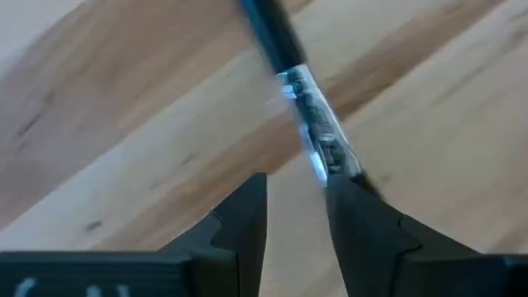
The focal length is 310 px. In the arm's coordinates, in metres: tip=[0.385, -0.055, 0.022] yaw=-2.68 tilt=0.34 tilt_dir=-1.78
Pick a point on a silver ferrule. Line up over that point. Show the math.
Silver ferrule: pixel (326, 144)
Going straight down, the gripper lands at: (294, 184)
Offset right in the image ~ 0.010 m
Offset up in the image ~ 0.015 m
Image right, in the arm's axes = (cos(yaw), sin(yaw)) = (cos(-2.68), sin(-2.68)) = (-0.895, -0.445)
Image up, in the arm's axes = (-sin(yaw), cos(yaw)) = (0.445, -0.895)
Move = offset right * image right + offset up * image up = 0.010 * (-0.895, -0.445) + 0.015 * (0.445, -0.895) = (-0.002, -0.018) m
Goal = tip + move = (0.385, -0.055) + (-0.002, -0.018) = (0.383, -0.073) m
Length of the move = sqrt((-0.002)**2 + (-0.018)**2) = 0.018 m
Already lined up (within 0.02 m)? 0.018 < 0.02, so yes
